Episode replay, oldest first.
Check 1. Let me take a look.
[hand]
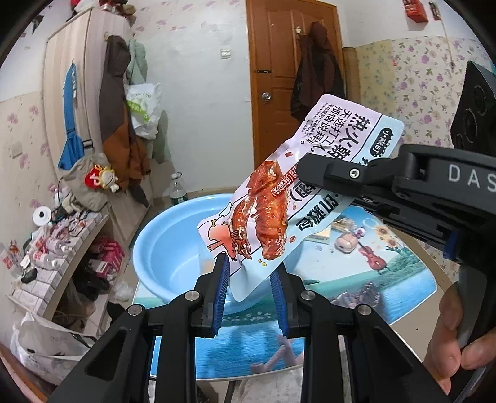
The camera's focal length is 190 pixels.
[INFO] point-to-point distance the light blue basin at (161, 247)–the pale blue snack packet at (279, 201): 26.7 cm
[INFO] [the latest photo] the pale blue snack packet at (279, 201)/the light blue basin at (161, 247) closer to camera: the pale blue snack packet
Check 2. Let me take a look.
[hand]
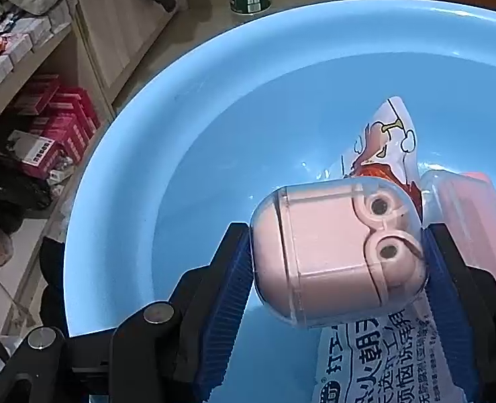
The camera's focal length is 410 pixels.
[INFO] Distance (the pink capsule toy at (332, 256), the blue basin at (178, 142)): 9.5 cm
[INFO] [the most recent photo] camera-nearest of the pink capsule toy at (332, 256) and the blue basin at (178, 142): the pink capsule toy
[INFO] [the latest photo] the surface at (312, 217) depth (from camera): 10.6 cm
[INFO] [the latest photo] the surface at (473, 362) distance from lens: 6.6 cm
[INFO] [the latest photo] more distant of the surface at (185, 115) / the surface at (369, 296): the surface at (185, 115)
